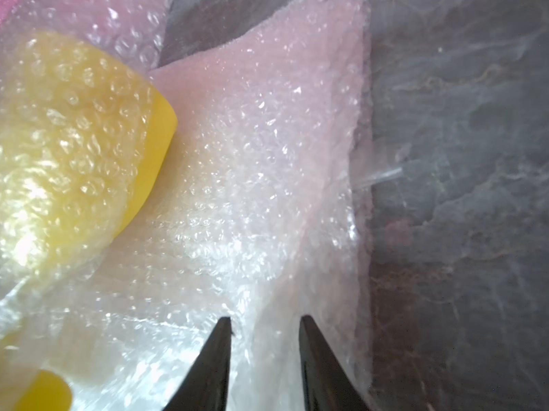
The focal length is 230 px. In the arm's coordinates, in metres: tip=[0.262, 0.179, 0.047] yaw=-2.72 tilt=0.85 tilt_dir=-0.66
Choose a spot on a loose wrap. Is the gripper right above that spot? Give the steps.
Loose wrap: pixel (43, 124)
Going straight down, the gripper lands at: (292, 318)
Offset right in the image ≈ -0.074 m
Offset up in the image ≈ 0.079 m
Image right, in the arm's axes = (cos(yaw), sin(yaw)) = (cos(-2.72), sin(-2.72)) = (-0.912, -0.409)
Image up, in the arm's axes = (-sin(yaw), cos(yaw)) = (0.409, -0.912)
Move = offset right · image right + offset up · image up = -0.074 · (-0.912, -0.409) + 0.079 · (0.409, -0.912) = (0.100, -0.042) m
Target = tip + move = (0.262, 0.179) + (0.100, -0.042) = (0.362, 0.137) m
Distance to move = √(0.100² + (-0.042)²) = 0.108 m
Lined up (within 0.02 m)? 0.108 ≥ 0.02, so no
